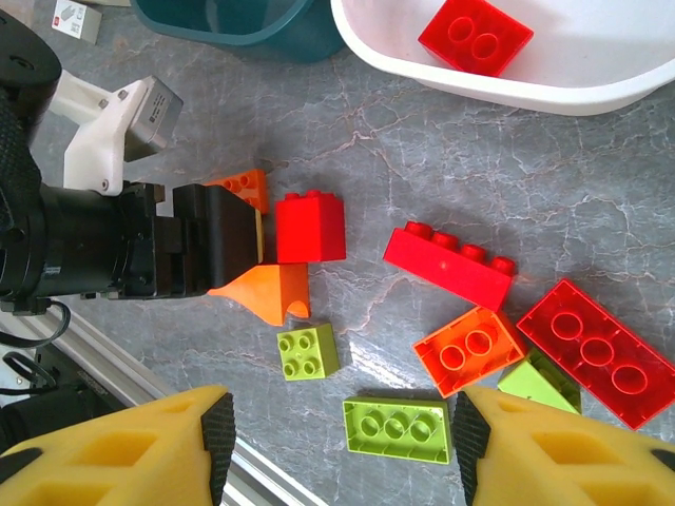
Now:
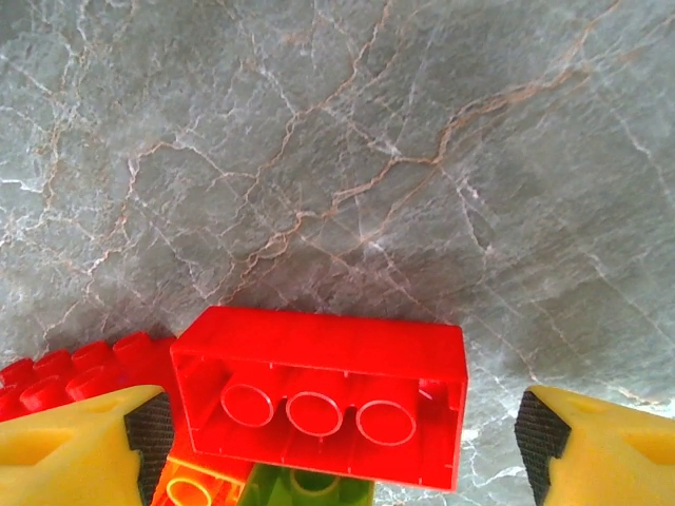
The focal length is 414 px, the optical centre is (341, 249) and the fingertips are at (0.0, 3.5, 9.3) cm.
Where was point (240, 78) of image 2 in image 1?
out of view
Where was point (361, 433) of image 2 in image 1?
[610, 375]
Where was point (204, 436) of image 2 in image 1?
[527, 322]
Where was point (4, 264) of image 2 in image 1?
[466, 183]
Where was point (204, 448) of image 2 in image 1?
[523, 327]
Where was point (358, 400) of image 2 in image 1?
[625, 360]
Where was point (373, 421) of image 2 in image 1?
[623, 374]
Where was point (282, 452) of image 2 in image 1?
[559, 355]
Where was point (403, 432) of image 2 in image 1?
[632, 389]
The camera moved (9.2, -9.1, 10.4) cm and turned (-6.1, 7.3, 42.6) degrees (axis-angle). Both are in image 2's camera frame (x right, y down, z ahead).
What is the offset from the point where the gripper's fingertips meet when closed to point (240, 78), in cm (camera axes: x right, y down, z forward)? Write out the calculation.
In image 1: out of view, so can't triangulate
Depth by eye ~ 8.8 cm
Right of the camera = (x - centre x) * depth / focal length = (240 - 341) * 8.8 / 414 = -2.1 cm
Down from the camera = (y - centre y) * depth / focal length = (78 - 249) * 8.8 / 414 = -3.6 cm
From the fingertips = (right, down, depth) - fingertips = (-2.1, -3.6, 8.8) - (0.0, 3.5, 9.3) = (-2.1, -7.1, -0.5) cm
Between the fingers? no
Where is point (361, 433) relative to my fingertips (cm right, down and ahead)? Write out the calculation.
In image 1: (610, 375)
Lens distortion: small
Without the rotation = (610, 375) rotated by (6.1, -7.3, -42.6) degrees = (542, 145)
Disparity in y = 145 - 433 = -288 px
Pixels from centre = 145 - 249 = -104 px
Depth = (focal length * move down - pixels from centre * move ahead) / disparity = (414 * (-9.1) - (-104) * 10.4) / (-288) = (-3767.4 - (-1081.6)) / (-288) = -2685.8 / (-288) = 9.3 cm
Right of the camera = (x - centre x) * depth / focal length = (361 - 341) * 9.3 / 414 = 0.4 cm
Down from the camera = (y - centre y) * depth / focal length = (433 - 249) * 9.3 / 414 = 4.1 cm
From the fingertips = (right, down, depth) - fingertips = (0.4, 4.1, 9.3) - (0.0, 3.5, 9.3) = (0.4, 0.6, 0.0) cm
Between the fingers? yes
